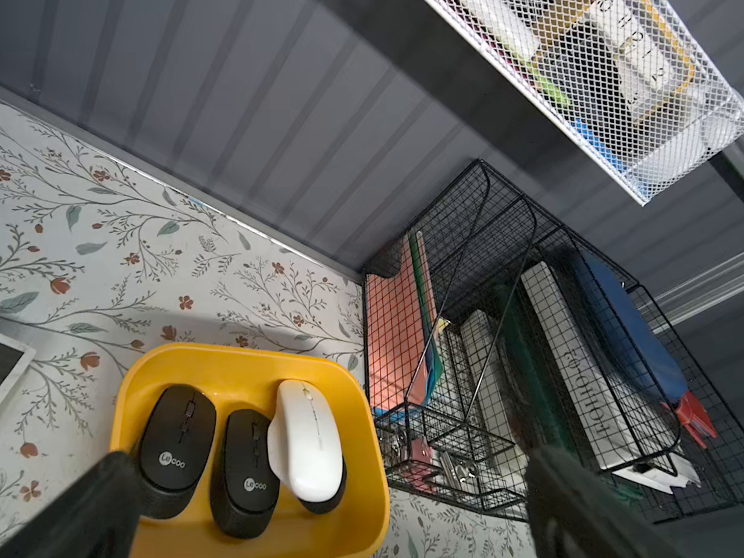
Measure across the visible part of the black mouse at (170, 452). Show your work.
Physical size ~ 5.6 cm
Edges: (140, 439), (205, 467)
Size in the image = sqrt((205 - 140)**2 + (467 - 439)**2) = 71 px
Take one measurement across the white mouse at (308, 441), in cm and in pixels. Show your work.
Physical size ~ 6.6 cm
Edges: (267, 441), (339, 441)
Size in the image = 339 - 267 = 72 px
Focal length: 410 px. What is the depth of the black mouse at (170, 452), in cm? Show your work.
Distance = focal length * physical size / size in the image = 410 * 5.6 / 71 = 32.3 cm
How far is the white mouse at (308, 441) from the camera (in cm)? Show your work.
Distance = focal length * physical size / size in the image = 410 * 6.6 / 72 = 37.6 cm
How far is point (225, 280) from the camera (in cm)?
49.5
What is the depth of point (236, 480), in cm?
33.8
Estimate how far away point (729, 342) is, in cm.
64.0
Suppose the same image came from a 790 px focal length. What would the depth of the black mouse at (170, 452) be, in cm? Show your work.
Distance = focal length * physical size / size in the image = 790 * 5.6 / 71 = 62.3 cm
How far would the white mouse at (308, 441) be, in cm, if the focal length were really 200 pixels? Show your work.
Distance = focal length * physical size / size in the image = 200 * 6.6 / 72 = 18.3 cm
